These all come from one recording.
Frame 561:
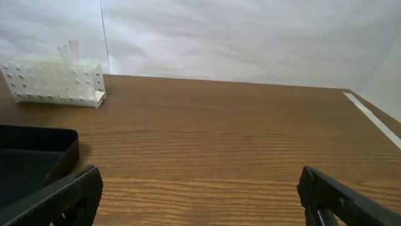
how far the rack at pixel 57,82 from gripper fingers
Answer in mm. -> 444 millimetres.
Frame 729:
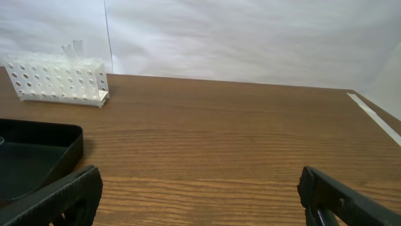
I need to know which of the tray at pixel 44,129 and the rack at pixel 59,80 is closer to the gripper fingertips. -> The tray.
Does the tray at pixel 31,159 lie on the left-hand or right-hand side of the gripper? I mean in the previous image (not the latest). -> Left.
